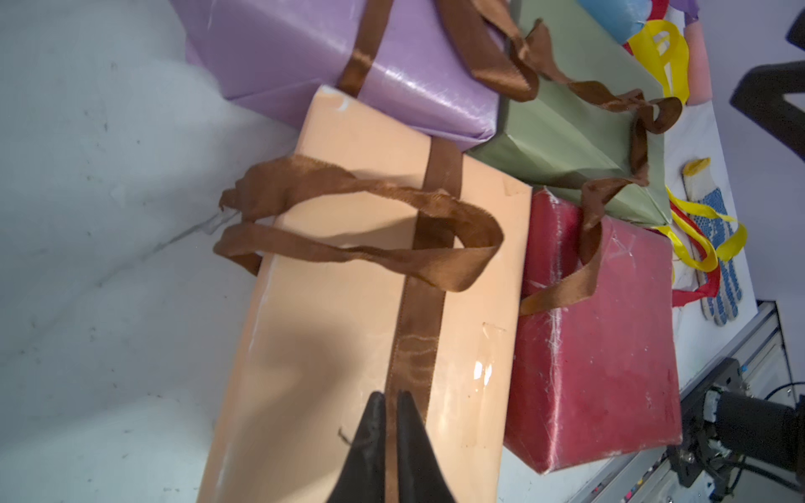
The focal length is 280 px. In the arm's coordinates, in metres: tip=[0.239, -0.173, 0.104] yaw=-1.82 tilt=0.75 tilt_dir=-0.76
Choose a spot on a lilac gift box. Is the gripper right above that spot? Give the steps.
Lilac gift box: pixel (275, 47)
Going straight down, the gripper lands at: (373, 388)
Offset right in the image ~ -0.045 m
Offset up in the image ~ 0.126 m
Image right, in the arm's axes = (cos(yaw), sin(yaw)) = (cos(-1.82), sin(-1.82)) = (-0.247, -0.969)
Image up, in the arm's axes = (-sin(yaw), cos(yaw)) = (0.969, -0.247)
Move = offset right * image right + offset up * image up = -0.045 * (-0.247, -0.969) + 0.126 * (0.969, -0.247) = (0.133, 0.012) m
Goal = tip + move = (0.239, -0.173) + (0.133, 0.012) = (0.372, -0.161) m
Length of the move = sqrt(0.133**2 + 0.012**2) = 0.134 m
Lined up (within 0.02 m)? 0.134 >= 0.02, so no
